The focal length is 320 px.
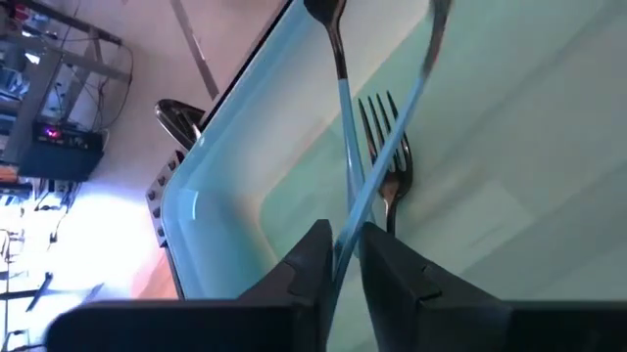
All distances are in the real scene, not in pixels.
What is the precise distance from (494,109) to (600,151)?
0.138 ft

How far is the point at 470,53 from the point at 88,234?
136.08 inches

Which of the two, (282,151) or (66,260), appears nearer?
(282,151)

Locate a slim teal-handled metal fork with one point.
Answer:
[377, 171]

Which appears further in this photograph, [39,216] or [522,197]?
[39,216]

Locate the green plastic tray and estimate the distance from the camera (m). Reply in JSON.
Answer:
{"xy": [211, 186], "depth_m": 0.200}

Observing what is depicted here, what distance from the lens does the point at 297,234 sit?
0.201m

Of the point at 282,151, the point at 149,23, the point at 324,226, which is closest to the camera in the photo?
the point at 324,226

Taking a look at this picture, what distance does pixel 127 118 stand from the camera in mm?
2586

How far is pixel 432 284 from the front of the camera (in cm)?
6.4

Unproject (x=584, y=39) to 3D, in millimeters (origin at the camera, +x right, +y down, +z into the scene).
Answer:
(109, -57, 128)

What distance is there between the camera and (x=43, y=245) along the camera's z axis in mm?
3391

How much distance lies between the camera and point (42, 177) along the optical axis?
2698 mm

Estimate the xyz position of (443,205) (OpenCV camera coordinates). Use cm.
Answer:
(6.1, 1.3, 15.1)

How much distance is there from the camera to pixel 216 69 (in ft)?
6.141

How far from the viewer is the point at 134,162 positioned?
2.409 metres

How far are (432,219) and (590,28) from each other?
10.1cm

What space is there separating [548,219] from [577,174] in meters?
0.020

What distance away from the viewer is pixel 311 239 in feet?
0.295
